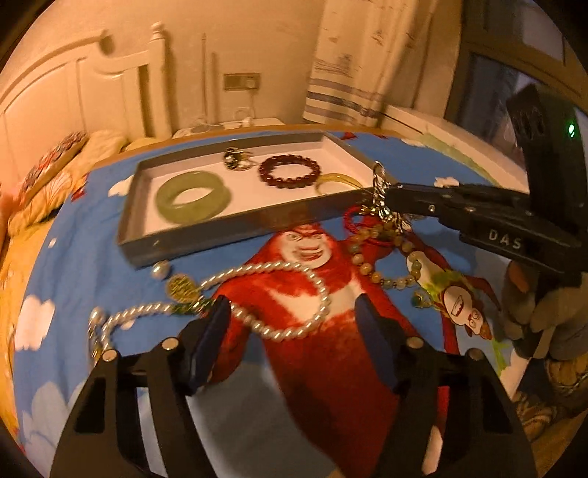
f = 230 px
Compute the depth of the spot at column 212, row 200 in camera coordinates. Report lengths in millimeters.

Depth: 210 mm.

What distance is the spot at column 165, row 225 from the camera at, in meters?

About 0.199 m.

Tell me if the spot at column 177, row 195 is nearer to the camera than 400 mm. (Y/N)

Y

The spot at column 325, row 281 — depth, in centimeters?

That's 17.0 cm.

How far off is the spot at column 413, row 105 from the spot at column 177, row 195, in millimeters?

878 mm

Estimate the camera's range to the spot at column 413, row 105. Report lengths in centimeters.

66.6 cm from the camera.

